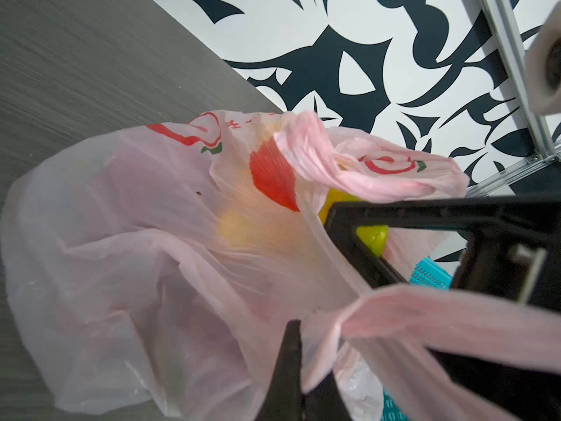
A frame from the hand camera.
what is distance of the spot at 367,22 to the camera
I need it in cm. 43.9 cm
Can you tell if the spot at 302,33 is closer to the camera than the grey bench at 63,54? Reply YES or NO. NO
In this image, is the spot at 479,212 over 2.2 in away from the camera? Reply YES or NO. YES
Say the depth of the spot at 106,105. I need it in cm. 25.4 cm
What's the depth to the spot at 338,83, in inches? 20.6 in
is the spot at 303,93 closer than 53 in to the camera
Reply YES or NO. YES
